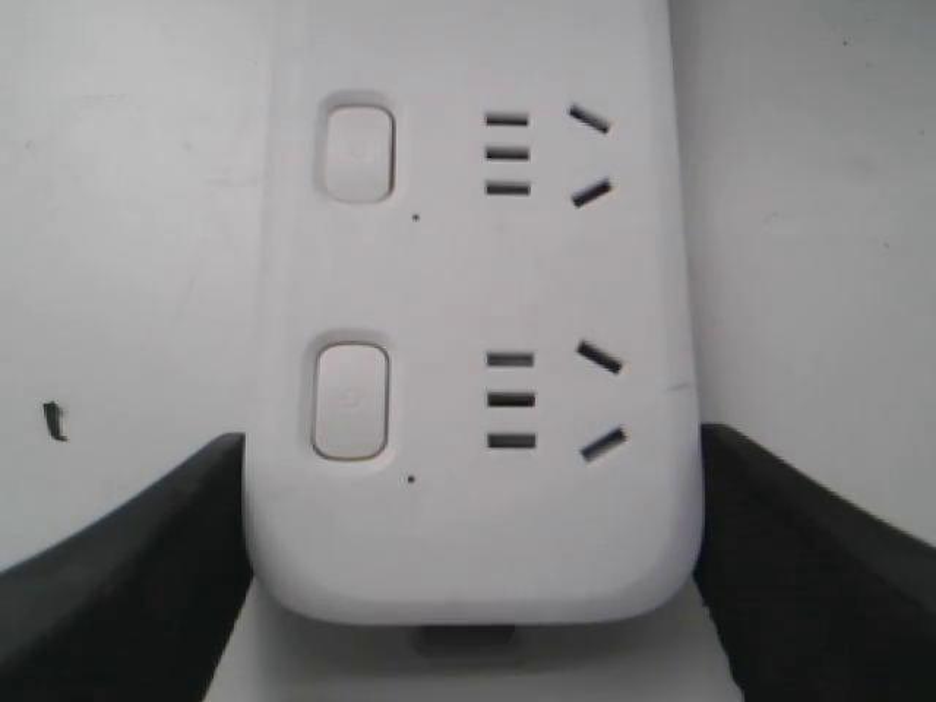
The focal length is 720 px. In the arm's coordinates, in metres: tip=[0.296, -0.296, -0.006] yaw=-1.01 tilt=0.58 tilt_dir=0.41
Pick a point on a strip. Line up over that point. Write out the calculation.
Strip: at (468, 543)
Spot straight below the gripper: (475, 510)
Offset right in the image ≈ -0.002 m
Offset up in the image ≈ -0.003 m
Image right, in the arm's axes = (cos(yaw), sin(yaw)) = (cos(-1.01), sin(-1.01)) = (0.532, -0.847)
Image up, in the arm's axes = (-sin(yaw), cos(yaw)) = (0.847, 0.532)
Move = offset right * image right + offset up * image up = -0.002 * (0.532, -0.847) + (-0.003) * (0.847, 0.532) = (-0.004, 0.000) m
Goal = tip + move = (0.296, -0.296) + (-0.004, 0.000) = (0.292, -0.296) m
Length of the move = sqrt((-0.004)^2 + 0.000^2) = 0.004 m
Lined up before moving (within 0.02 m)? 0.004 < 0.02, so yes
